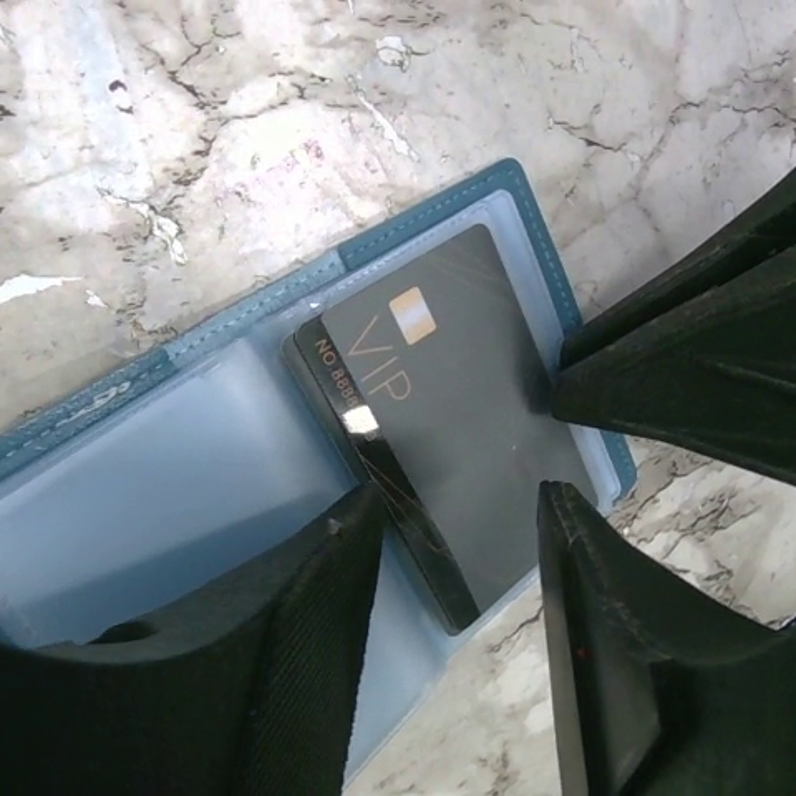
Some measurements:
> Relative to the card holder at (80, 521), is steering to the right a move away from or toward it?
away from
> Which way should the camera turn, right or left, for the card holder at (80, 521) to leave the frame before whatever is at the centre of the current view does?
right
